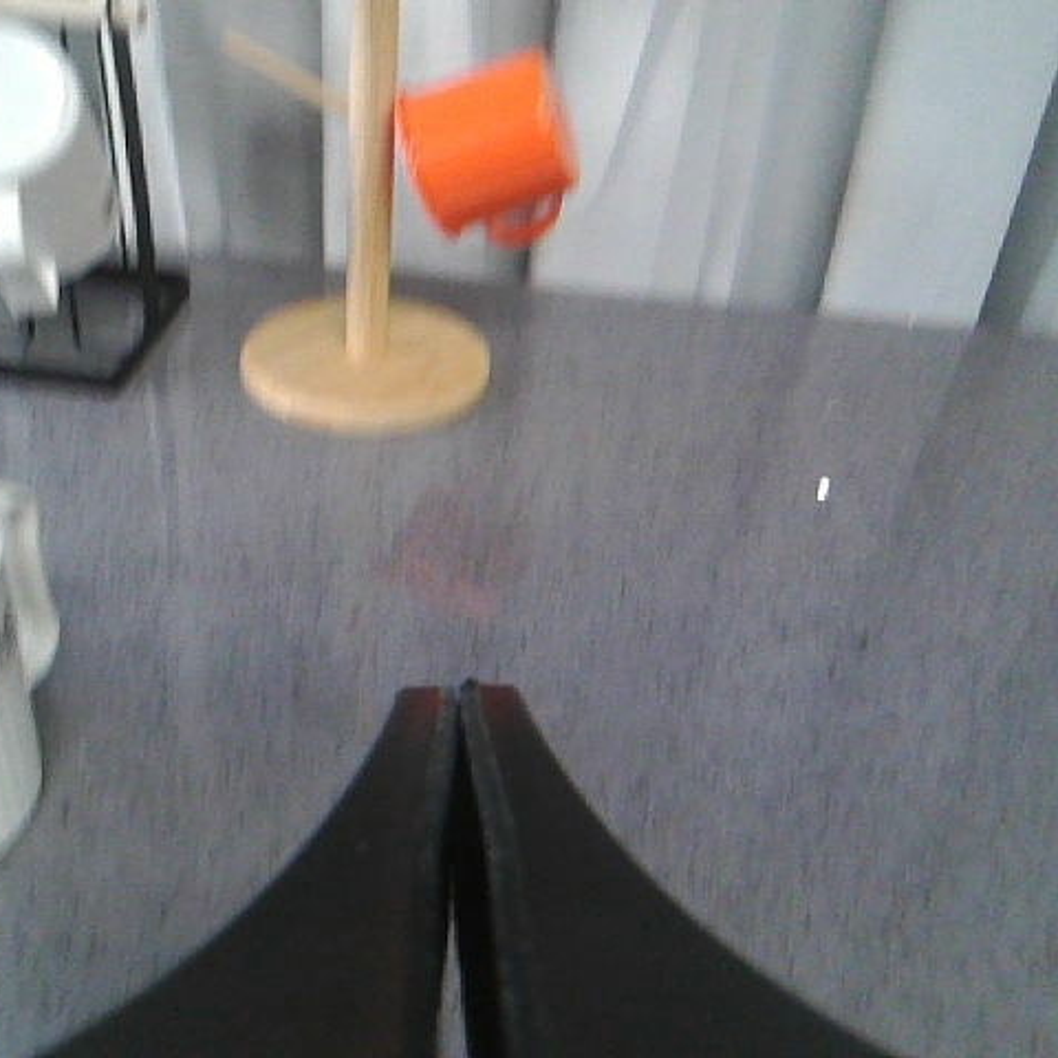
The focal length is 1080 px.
How wide is the cup at pixel (488, 142) where the fingers would close on it? Answer: 7.4 centimeters
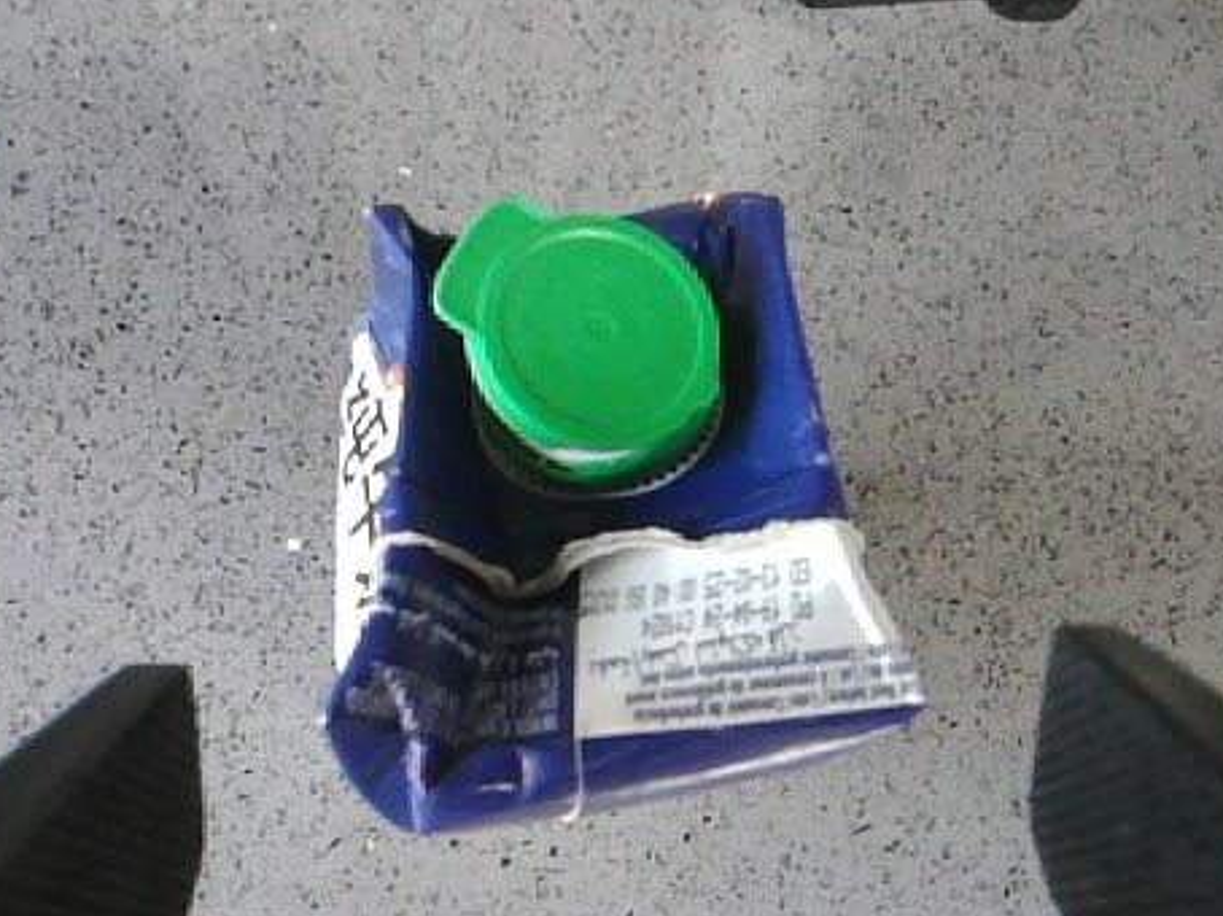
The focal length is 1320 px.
How wide is the green cap at pixel (585, 321) where the fingers would close on it? Answer: 3.8 centimeters
